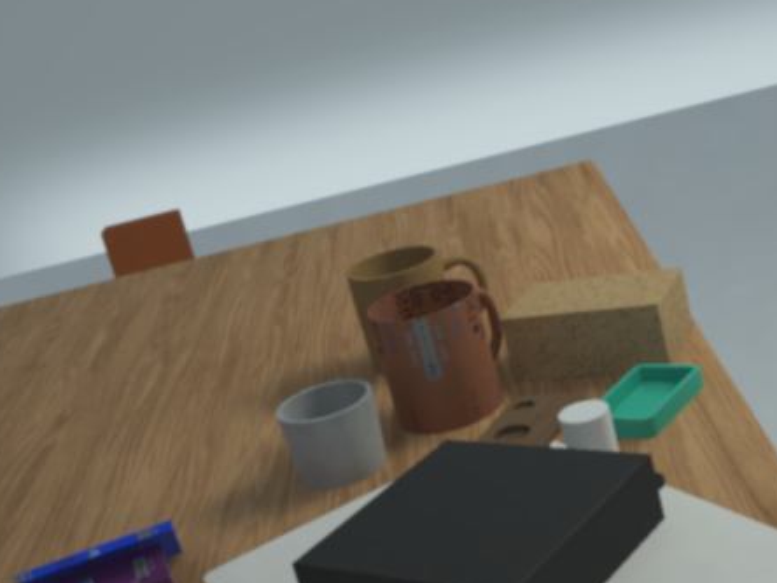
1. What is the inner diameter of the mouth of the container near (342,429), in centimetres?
7.1 cm.
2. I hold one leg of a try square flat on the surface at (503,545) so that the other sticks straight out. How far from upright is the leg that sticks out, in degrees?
0°.
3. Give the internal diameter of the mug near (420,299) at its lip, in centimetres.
9.1 cm.
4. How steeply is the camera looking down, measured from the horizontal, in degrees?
17°.
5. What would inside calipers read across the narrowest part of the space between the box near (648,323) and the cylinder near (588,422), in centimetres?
13.9 cm.
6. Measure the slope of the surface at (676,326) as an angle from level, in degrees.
90°.
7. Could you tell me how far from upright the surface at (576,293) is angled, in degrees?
90°.
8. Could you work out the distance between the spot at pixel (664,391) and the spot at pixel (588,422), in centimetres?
13.2 cm.
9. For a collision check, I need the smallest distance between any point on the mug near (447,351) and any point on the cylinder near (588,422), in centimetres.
13.1 cm.
